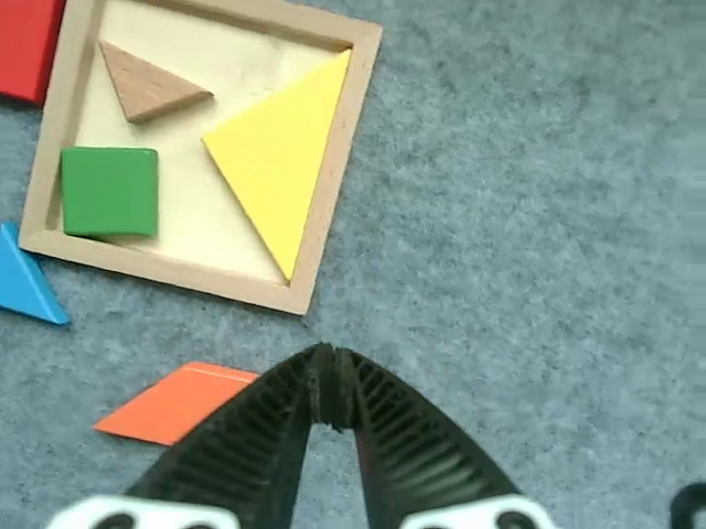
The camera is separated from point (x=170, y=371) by 0.22 meters.
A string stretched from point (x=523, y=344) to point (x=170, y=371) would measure 0.15 meters.
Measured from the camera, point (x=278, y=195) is 0.20 meters away.
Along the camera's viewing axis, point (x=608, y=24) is 0.20 meters out.
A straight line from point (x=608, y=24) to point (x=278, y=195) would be 0.15 meters long.
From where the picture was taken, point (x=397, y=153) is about 0.21 meters away.
